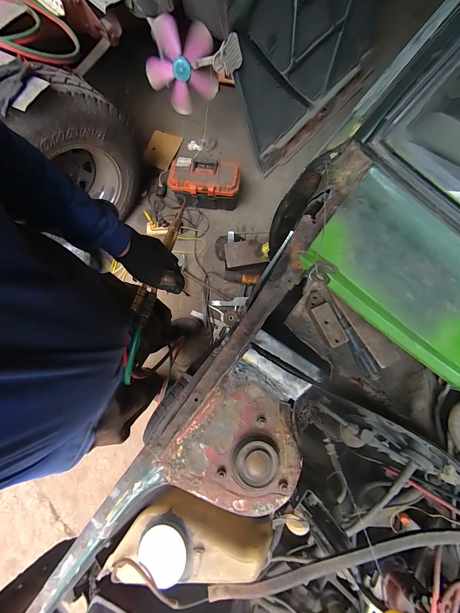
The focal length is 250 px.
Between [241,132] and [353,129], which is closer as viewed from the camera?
[353,129]

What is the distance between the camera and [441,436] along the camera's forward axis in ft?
1.331

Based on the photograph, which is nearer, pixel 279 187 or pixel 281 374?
pixel 281 374

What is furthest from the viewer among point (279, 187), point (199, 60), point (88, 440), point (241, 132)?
point (279, 187)

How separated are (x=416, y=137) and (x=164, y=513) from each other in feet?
2.307

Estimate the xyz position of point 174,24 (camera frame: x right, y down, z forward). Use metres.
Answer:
(-0.218, -1.109, 0.995)

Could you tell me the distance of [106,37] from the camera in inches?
46.97

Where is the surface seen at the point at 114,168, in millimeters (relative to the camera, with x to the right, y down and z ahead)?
(-568, -680, 1246)

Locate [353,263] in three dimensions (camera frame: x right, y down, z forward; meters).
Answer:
(0.190, -0.066, 0.389)

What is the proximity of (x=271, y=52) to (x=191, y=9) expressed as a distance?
0.435m

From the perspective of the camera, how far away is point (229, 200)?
1.529 m

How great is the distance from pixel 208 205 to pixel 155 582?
1.586 metres

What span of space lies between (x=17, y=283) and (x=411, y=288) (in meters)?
0.474

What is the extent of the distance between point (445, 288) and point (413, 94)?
11.63 inches

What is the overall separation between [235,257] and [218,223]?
474 millimetres

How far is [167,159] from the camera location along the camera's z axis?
1734 millimetres

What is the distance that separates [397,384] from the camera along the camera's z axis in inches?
18.40

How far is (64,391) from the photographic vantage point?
277mm

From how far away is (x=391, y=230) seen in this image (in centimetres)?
39.2

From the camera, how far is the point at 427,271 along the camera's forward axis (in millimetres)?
371

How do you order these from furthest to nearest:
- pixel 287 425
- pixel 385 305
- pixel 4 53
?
pixel 4 53 → pixel 287 425 → pixel 385 305

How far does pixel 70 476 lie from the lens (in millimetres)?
1268

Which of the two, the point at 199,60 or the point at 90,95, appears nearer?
the point at 90,95
